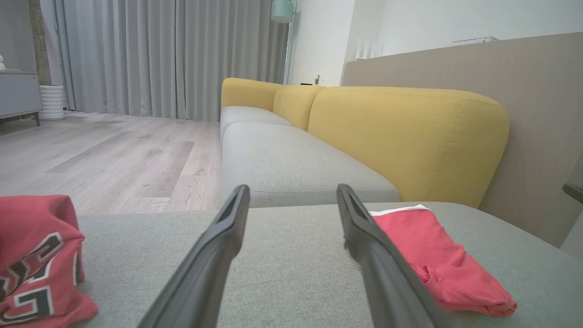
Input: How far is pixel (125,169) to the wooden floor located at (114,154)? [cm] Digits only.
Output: 33.5
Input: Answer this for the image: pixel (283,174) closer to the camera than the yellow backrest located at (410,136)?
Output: Yes.
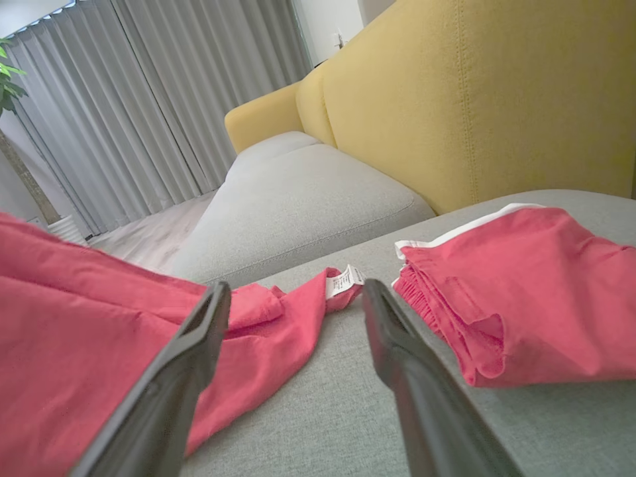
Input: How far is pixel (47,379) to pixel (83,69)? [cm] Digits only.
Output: 387.0
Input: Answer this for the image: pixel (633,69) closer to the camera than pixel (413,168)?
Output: Yes.
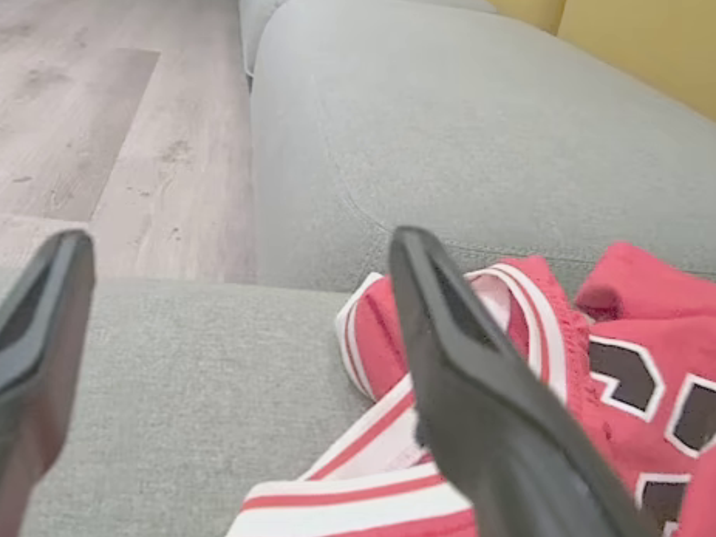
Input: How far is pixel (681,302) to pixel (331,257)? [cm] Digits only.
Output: 33.4
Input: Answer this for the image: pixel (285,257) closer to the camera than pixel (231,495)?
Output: No.
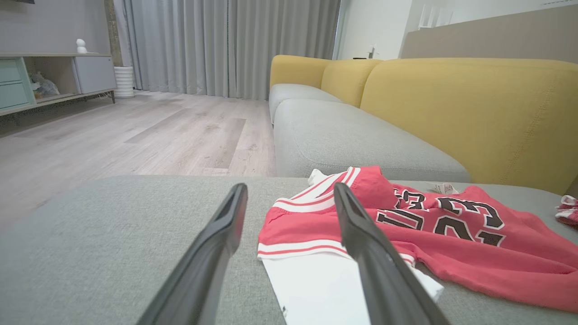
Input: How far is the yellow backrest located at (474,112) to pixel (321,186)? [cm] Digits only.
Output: 73.4
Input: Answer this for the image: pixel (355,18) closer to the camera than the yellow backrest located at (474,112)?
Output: No.
